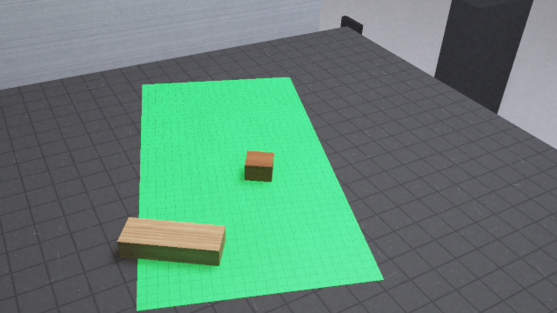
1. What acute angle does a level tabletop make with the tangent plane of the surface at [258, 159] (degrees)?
0
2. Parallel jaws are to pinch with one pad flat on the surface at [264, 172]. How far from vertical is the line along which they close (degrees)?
90
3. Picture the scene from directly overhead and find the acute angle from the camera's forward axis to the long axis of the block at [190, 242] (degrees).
87
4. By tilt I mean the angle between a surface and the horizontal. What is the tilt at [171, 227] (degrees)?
0
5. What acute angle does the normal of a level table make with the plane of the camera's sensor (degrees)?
35
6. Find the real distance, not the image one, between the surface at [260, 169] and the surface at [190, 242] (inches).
6
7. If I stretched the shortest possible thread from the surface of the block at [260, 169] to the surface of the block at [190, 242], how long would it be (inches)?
4
